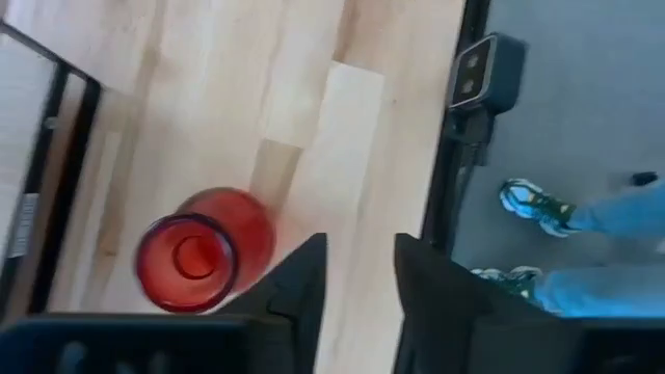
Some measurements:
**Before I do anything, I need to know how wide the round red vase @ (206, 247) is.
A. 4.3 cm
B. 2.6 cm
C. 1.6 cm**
A. 4.3 cm

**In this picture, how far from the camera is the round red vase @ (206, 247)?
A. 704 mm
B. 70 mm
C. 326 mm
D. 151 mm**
D. 151 mm

